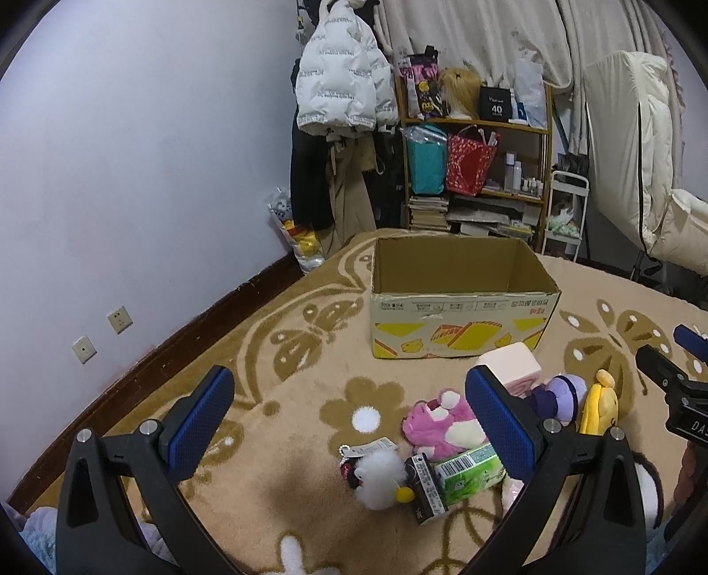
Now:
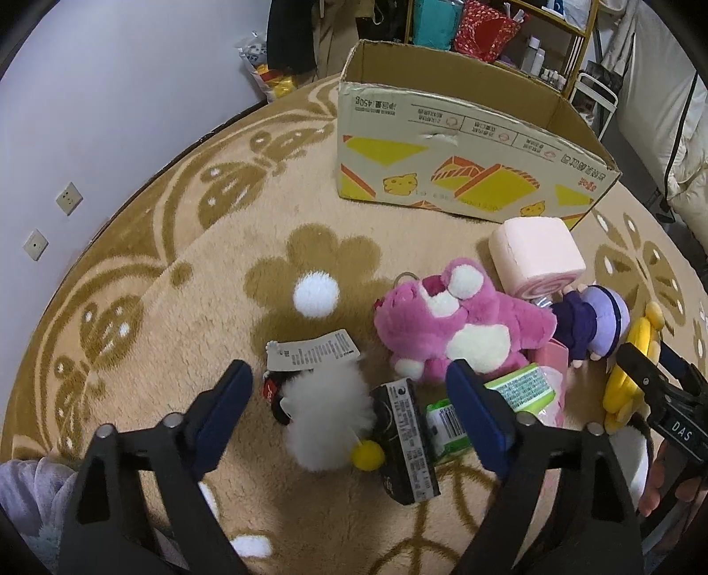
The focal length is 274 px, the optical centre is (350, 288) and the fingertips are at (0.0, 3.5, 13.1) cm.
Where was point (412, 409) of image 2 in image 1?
[426, 467]
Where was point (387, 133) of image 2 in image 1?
[400, 319]
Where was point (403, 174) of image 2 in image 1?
[412, 340]
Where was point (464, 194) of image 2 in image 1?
[453, 344]
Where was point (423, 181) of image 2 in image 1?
[425, 342]
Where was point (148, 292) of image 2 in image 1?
[244, 418]
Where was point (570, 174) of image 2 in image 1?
[521, 311]
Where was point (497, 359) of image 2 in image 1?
[476, 438]
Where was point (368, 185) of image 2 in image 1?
[392, 349]
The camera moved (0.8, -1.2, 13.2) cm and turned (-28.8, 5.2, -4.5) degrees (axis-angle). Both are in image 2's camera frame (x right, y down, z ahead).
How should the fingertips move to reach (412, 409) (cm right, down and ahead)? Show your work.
Match in image 1: (426, 467)
Lens distortion: too large to triangulate
Depth by eye ≈ 11.7 cm
Right of the camera ≈ 2.9 cm
Down from the camera ≈ 5.7 cm
From the fingertips = (right, down, depth) - fingertips = (2.9, 5.7, 11.7) - (0.0, 3.5, 13.1) = (2.9, 2.2, -1.4) cm
Would the fingertips close on that exact spot? maybe
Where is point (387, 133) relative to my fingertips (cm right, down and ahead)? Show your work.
Match in image 1: (400, 319)
Lens distortion: too large to triangulate
Depth by eye ≈ 16.0 cm
Right of the camera ≈ 2.5 cm
Down from the camera ≈ -10.3 cm
From the fingertips = (right, down, depth) - fingertips = (2.5, -10.3, 16.0) - (0.0, 3.5, 13.1) = (2.5, -13.8, 2.9) cm
Would the fingertips close on that exact spot? no
